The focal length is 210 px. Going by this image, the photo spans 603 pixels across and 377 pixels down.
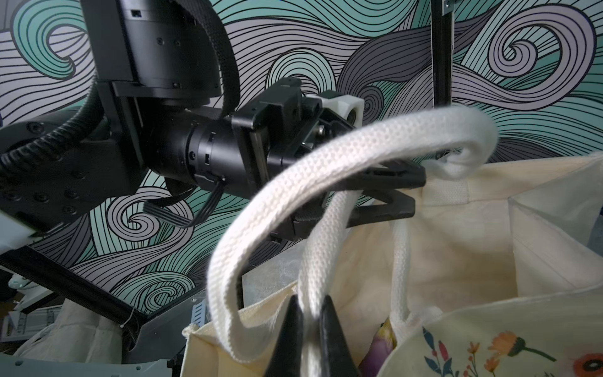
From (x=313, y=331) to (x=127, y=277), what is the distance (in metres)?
0.685

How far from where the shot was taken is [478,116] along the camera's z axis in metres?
0.074

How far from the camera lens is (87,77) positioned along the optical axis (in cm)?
35.4

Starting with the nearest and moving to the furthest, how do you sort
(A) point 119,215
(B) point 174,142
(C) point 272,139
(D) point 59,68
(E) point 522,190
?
1. (C) point 272,139
2. (B) point 174,142
3. (E) point 522,190
4. (D) point 59,68
5. (A) point 119,215

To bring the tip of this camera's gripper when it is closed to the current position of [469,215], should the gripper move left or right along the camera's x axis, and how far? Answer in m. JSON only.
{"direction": "right", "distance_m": 0.151}

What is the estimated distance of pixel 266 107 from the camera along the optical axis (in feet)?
0.369

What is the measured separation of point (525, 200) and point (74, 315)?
2.779 ft

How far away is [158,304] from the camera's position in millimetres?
604

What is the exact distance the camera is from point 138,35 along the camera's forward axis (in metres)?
0.121

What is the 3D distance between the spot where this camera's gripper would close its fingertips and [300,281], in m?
0.017

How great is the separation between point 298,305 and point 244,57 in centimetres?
45.7

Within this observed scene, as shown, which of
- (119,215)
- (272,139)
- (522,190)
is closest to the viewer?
(272,139)

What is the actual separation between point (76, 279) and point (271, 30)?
67.8 centimetres

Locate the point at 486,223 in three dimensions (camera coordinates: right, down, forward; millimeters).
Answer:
(163, 33, 196)

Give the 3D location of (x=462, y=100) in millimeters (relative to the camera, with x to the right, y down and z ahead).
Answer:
(410, -214, 568)

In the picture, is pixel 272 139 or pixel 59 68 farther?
pixel 59 68

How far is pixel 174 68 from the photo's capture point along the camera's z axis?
0.131m

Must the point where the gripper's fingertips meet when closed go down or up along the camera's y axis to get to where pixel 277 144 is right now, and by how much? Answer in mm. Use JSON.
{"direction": "up", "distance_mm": 73}

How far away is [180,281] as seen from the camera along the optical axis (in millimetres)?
599

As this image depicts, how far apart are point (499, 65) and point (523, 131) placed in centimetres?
14.6

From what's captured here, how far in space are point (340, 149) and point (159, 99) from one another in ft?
0.474

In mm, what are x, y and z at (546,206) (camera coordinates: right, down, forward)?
(180, 15, 161)

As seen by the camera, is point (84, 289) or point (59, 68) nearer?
point (59, 68)

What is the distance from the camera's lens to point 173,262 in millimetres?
565

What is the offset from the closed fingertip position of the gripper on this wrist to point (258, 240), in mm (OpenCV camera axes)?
(-16, -33, -22)

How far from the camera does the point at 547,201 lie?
6.29 inches
